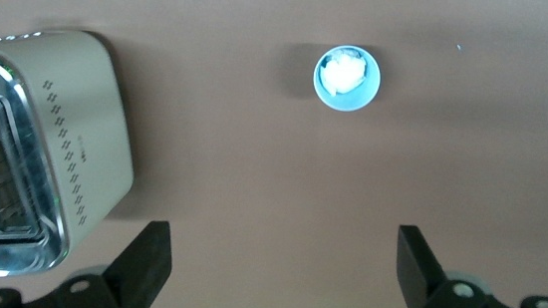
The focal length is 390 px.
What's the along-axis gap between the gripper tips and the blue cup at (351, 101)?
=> around 31.7 centimeters
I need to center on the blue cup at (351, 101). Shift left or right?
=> right
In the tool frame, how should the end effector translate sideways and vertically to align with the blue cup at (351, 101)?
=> 6.2 centimeters right / 3.3 centimeters up
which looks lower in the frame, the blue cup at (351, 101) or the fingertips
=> the fingertips
